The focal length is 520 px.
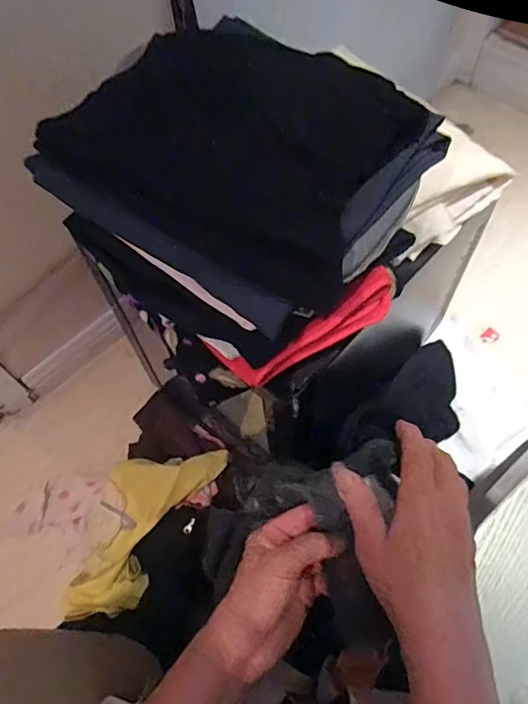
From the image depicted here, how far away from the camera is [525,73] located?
1268 mm

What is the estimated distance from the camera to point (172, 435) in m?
0.986

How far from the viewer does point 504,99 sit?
1.315m

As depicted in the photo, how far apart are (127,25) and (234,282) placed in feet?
1.580

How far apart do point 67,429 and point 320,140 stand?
0.761m

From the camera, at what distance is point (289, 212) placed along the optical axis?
47.6 centimetres

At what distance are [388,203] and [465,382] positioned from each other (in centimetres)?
54.3

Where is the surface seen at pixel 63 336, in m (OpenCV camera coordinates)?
(-0.379, -0.028, 0.981)

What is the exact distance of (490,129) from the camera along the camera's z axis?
1351 millimetres

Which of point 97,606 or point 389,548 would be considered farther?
point 97,606

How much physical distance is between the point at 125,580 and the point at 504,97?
139.6 cm

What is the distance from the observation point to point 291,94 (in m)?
0.481

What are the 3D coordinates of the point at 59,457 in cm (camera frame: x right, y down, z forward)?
(-38.6, 19.8, 97.6)

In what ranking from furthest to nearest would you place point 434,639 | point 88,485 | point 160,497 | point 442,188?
point 88,485 → point 160,497 → point 442,188 → point 434,639

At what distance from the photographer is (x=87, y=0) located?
66.8 centimetres

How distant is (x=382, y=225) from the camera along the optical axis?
1.511 feet

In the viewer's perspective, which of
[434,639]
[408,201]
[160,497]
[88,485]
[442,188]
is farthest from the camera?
[88,485]

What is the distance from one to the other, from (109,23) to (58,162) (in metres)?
0.361

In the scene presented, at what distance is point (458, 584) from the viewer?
0.311 meters

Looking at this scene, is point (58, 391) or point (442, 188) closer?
point (442, 188)

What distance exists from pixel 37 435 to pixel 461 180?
86.1 centimetres

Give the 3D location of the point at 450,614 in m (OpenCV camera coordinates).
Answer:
(0.109, 0.154, 0.303)

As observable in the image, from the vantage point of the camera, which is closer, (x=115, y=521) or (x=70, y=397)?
(x=115, y=521)
